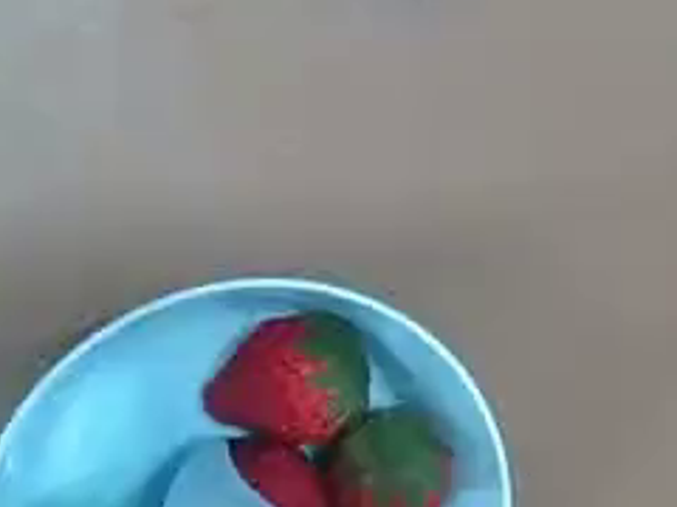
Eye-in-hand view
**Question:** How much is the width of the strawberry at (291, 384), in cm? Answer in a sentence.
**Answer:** The true width of the strawberry at (291, 384) is 3.2 centimetres.

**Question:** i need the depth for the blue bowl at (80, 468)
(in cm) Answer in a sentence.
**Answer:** In this image, the depth of the blue bowl at (80, 468) is roughly 25.8 centimetres.

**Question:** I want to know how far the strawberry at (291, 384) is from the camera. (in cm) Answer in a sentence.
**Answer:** Along the camera's viewing axis, the strawberry at (291, 384) is 24.9 centimetres out.

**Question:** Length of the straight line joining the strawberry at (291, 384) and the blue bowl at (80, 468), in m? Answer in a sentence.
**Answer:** From the strawberry at (291, 384) to the blue bowl at (80, 468) it is 0.056 metres.

